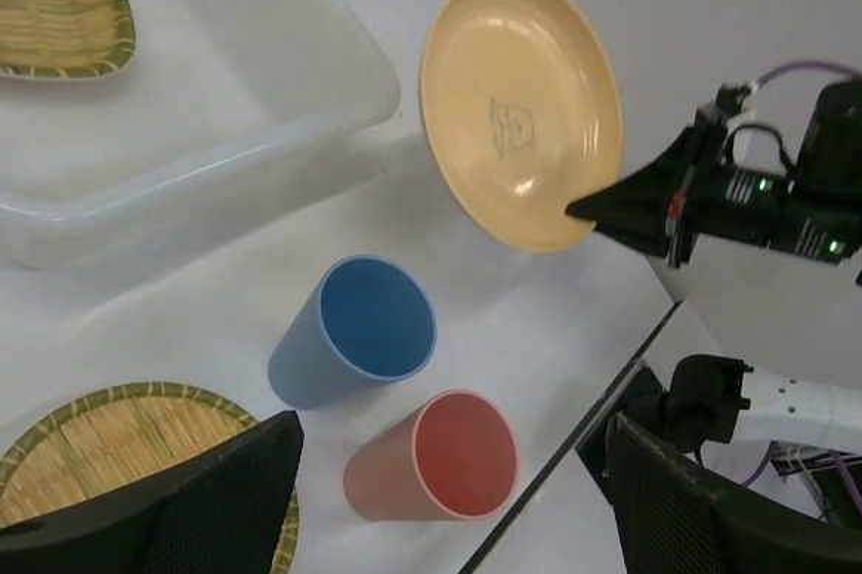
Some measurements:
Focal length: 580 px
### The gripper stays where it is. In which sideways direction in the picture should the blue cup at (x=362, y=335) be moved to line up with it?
right

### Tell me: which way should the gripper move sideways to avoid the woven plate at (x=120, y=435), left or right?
right

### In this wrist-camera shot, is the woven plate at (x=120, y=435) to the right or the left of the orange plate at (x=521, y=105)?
left

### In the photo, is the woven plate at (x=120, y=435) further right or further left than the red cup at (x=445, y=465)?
left

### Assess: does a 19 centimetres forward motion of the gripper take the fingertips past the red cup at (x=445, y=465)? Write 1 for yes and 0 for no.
1

